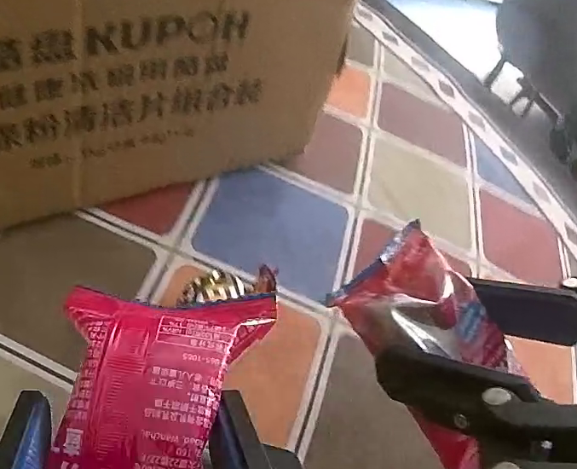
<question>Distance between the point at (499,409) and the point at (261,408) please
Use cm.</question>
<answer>~9.6 centimeters</answer>
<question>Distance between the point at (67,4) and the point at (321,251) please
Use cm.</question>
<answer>~15.6 centimeters</answer>
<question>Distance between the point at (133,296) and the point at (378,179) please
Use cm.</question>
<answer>~15.9 centimeters</answer>
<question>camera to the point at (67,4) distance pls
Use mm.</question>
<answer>~141 millimeters</answer>
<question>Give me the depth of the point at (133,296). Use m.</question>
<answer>~0.203 meters</answer>
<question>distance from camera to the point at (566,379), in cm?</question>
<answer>~25.0 centimeters</answer>
